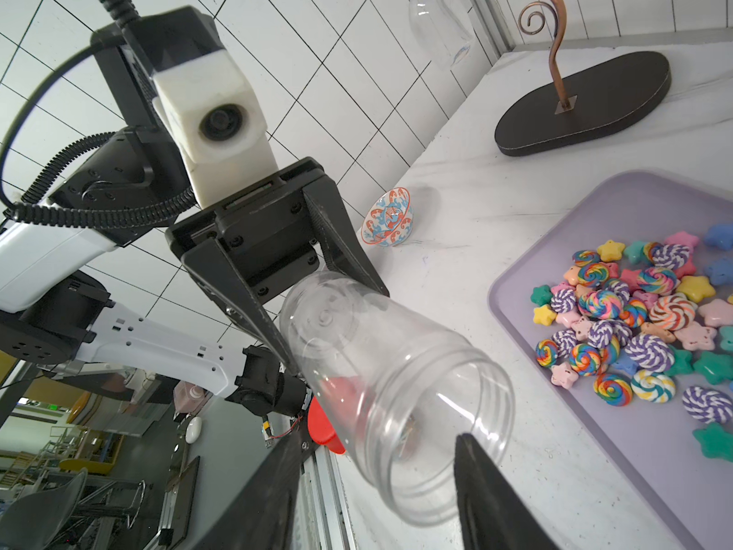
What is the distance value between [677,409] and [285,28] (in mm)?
727

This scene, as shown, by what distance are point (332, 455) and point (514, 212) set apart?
441 mm

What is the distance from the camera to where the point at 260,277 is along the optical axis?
205 millimetres

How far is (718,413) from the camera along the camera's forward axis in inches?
8.71

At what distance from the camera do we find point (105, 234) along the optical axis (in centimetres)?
27.5

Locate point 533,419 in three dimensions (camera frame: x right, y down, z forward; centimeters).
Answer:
(17.2, 13.8, 30.9)

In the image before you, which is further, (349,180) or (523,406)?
(349,180)

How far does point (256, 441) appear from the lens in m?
0.64

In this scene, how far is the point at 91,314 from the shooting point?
386 millimetres

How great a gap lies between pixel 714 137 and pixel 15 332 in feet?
2.46

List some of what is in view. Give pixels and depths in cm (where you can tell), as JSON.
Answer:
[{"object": "patterned bowl", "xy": [388, 216], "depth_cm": 62.7}, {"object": "candies", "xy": [653, 323], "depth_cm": 26.0}, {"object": "jar", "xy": [376, 361]}]

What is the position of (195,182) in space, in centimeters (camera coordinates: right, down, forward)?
(-8.8, -4.4, 16.0)

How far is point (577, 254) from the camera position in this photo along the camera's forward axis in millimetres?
340

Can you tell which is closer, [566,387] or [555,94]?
[566,387]

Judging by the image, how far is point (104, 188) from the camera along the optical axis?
23.5 centimetres

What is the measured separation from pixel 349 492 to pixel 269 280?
356mm

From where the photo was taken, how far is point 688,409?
0.763 feet
